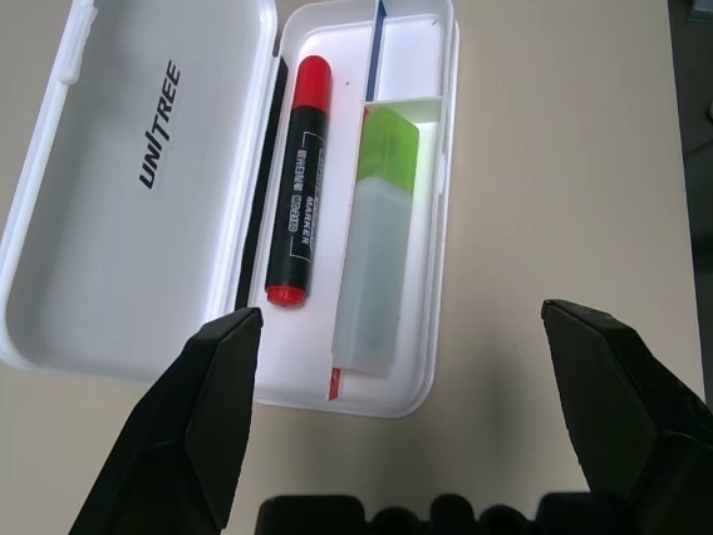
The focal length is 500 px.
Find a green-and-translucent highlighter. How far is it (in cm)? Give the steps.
Pixel: (375, 253)
Opposite edges: (360, 372), (396, 108)
Size in pixels = sqrt((396 - 360)^2 + (372 - 108)^2) = 266 px
Physical size: about 11.6 cm
Distance = focal length * physical size / size in pixels = 500 * 11.6 / 266 = 21.8 cm
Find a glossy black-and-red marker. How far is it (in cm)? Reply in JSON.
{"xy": [295, 189], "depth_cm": 21.8}
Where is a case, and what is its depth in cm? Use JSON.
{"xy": [408, 70], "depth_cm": 23.7}
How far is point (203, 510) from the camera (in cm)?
8.5
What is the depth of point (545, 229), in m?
0.20
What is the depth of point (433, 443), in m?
0.19
